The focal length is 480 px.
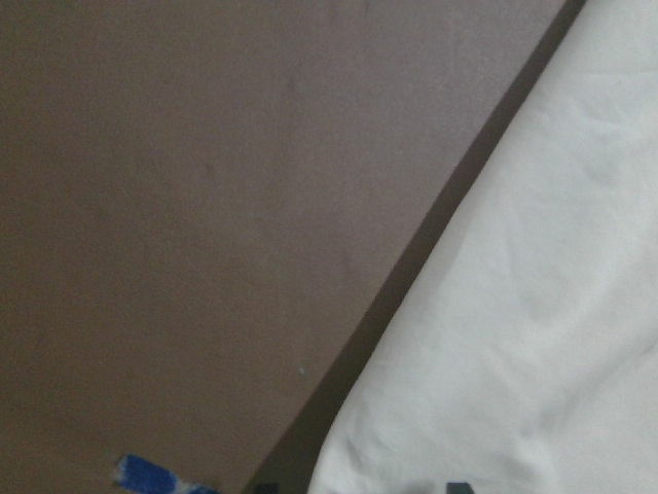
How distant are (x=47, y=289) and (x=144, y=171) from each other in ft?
0.152

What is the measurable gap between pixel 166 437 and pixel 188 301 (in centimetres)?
4.7

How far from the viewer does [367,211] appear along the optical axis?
172 mm

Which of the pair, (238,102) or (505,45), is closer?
(238,102)

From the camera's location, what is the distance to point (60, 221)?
145 millimetres

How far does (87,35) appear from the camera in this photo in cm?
14.3

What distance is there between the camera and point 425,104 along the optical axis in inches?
6.94

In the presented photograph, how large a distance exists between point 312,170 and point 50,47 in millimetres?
86

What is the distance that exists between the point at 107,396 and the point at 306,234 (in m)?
0.083

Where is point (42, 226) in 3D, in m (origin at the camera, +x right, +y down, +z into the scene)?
(-0.086, -0.007, 0.144)

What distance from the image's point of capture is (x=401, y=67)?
0.172 metres

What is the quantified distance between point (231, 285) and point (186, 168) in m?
0.041

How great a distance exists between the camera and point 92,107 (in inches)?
5.72

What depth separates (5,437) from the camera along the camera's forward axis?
0.144m

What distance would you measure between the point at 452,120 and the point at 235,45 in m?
0.083

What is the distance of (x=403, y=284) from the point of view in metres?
0.180

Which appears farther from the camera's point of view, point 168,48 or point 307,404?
point 307,404

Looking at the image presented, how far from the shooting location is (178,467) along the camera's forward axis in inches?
6.38

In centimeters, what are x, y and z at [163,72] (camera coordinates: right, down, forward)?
(-5.2, -5.6, 15.1)

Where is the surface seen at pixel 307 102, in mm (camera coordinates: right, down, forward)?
(-7, -50, 163)
